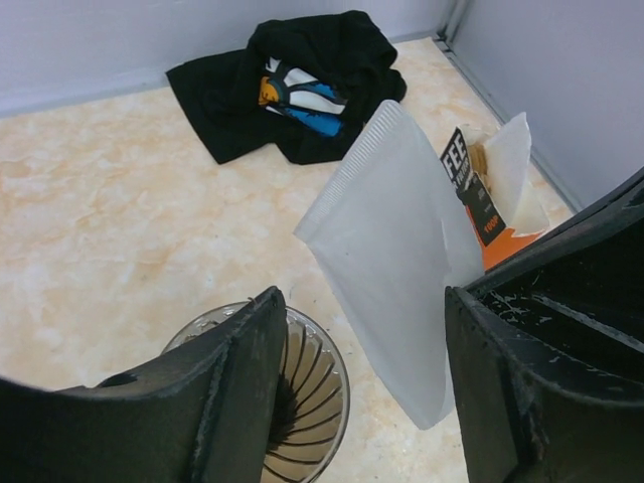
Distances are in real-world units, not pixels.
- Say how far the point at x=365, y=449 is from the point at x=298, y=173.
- approx. 33.4 centimeters
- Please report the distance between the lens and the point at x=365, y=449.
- approx. 41.8 centimeters
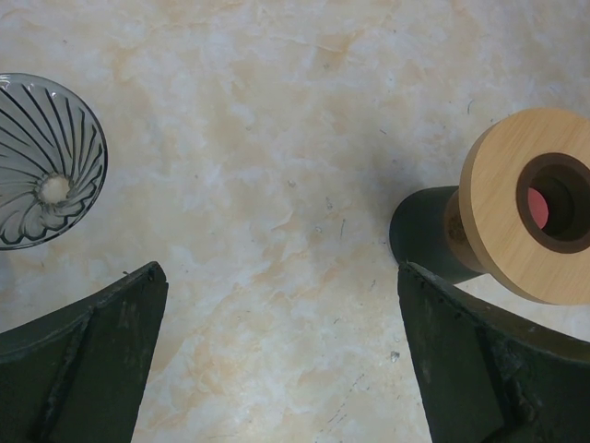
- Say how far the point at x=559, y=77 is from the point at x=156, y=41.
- approx. 42.5 centimeters
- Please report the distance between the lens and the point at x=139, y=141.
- approx. 33.1 centimeters
